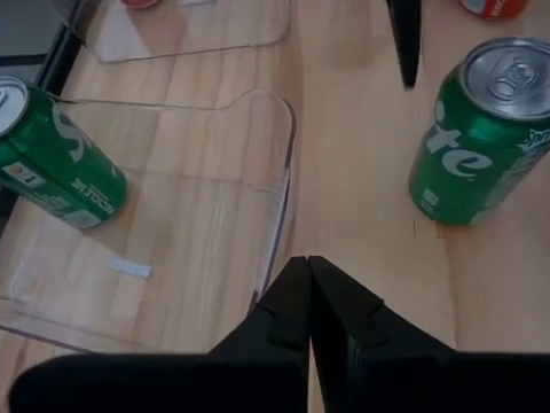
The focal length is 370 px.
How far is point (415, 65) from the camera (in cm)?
17.2
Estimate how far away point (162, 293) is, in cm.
29.4
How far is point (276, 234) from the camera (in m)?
0.300
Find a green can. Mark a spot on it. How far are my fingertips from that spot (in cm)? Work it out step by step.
Where the fingertips would meet: pixel (302, 275), depth: about 11.0 cm
Green can: pixel (509, 92), depth: about 17.9 cm
Ahead = object depth - fingertip depth = 17.9 - 11.0 = 6.9 cm
Right of the fingertips: about 10.7 cm
Down from the fingertips: about -7.7 cm
Straight-line distance = sqrt(ahead^2 + right^2 + down^2) = sqrt(6.9^2 + 10.7^2 + (-7.7)^2) = 14.9 cm
